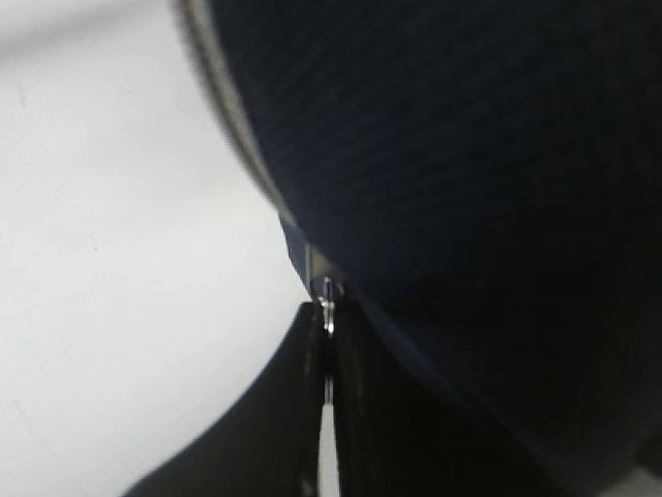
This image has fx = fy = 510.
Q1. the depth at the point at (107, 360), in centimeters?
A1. It's about 20.6 centimeters away.

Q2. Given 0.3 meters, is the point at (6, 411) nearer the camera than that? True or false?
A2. True.

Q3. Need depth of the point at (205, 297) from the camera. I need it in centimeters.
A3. Depth: 21.8 centimeters.

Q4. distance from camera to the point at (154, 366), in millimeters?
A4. Close to 201 millimeters.

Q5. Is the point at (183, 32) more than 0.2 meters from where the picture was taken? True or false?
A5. True.

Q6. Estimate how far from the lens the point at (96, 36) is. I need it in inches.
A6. Estimated at 14.2 inches.

